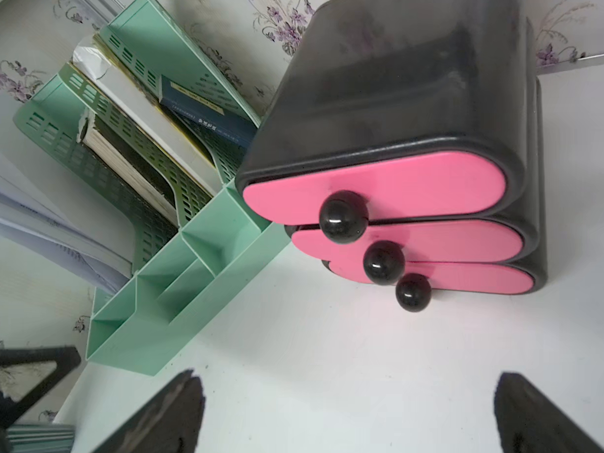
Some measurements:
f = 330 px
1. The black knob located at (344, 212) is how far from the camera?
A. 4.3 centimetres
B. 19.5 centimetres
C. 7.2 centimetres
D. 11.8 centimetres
B
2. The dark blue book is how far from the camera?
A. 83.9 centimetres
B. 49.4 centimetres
B
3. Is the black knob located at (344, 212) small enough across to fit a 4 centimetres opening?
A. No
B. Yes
B
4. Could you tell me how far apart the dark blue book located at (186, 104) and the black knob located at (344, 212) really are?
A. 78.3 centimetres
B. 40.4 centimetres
B
